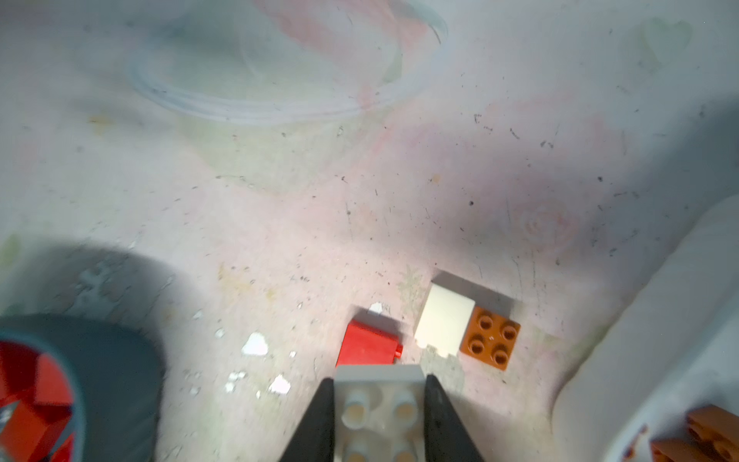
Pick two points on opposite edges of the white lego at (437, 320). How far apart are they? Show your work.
Actual size: about 3.2 cm
Edges: (421, 314), (465, 330)
Size in the image = sqrt((465 - 421)^2 + (330 - 314)^2) = 47 px
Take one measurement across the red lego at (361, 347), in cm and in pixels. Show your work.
Actual size: about 3.9 cm
Edges: (342, 342), (395, 358)
Size in the image = sqrt((395 - 342)^2 + (358 - 342)^2) = 55 px
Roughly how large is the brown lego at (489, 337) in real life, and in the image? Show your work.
Actual size: about 3.2 cm
Edges: (467, 328), (513, 348)
Size in the image = sqrt((513 - 467)^2 + (348 - 328)^2) = 50 px
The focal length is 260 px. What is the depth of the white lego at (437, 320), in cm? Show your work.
Distance = focal length * actual size / size in the image = 260 * 3.2 / 47 = 17.7 cm
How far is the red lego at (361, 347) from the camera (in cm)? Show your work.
Distance = focal length * actual size / size in the image = 260 * 3.9 / 55 = 18.4 cm
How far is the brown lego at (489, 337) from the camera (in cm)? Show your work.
Distance = focal length * actual size / size in the image = 260 * 3.2 / 50 = 16.6 cm
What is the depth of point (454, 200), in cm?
20.3
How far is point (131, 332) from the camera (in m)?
0.202
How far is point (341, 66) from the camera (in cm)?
21.6
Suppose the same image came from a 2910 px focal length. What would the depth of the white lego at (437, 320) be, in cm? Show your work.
Distance = focal length * actual size / size in the image = 2910 * 3.2 / 47 = 198.1 cm
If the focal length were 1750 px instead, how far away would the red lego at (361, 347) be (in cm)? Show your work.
Distance = focal length * actual size / size in the image = 1750 * 3.9 / 55 = 124.1 cm
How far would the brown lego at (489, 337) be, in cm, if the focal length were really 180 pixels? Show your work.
Distance = focal length * actual size / size in the image = 180 * 3.2 / 50 = 11.5 cm
